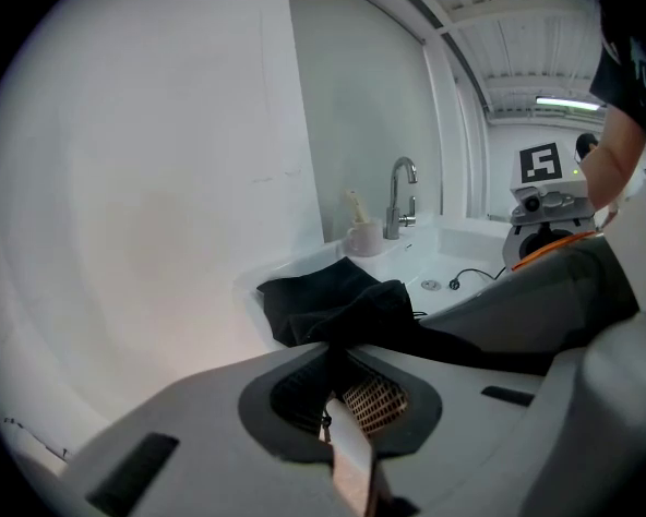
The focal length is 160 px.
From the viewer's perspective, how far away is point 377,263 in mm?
434

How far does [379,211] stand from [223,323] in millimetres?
724

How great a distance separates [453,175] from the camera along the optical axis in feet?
3.572

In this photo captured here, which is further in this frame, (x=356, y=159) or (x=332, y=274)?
(x=356, y=159)

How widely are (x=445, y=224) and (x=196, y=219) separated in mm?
931

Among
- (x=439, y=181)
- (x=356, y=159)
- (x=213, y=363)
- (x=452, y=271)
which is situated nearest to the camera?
(x=213, y=363)

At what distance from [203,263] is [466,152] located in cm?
199.2

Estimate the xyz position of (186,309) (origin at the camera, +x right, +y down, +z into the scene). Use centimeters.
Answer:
(-29.4, 10.6, 29.0)

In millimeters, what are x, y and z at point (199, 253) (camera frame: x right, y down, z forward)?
(-248, -11, 290)

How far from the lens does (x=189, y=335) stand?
0.300 metres

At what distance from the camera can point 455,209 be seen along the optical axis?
3.742 feet

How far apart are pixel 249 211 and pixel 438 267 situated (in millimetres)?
654

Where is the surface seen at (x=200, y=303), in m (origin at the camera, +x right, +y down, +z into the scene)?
(-0.265, 0.096, 0.306)

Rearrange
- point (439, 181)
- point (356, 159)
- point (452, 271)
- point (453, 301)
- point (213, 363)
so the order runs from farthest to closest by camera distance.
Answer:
point (439, 181)
point (356, 159)
point (452, 271)
point (453, 301)
point (213, 363)

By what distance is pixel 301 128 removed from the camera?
33.9 cm

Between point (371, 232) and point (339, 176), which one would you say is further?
point (339, 176)

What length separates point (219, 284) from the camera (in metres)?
0.324

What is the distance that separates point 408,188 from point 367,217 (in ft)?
1.879

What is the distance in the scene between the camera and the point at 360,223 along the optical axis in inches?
16.60

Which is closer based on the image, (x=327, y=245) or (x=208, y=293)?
(x=208, y=293)

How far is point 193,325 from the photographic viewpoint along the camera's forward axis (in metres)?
0.303

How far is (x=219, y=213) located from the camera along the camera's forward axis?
297 millimetres

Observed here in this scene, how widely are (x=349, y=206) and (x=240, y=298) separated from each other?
0.369 metres
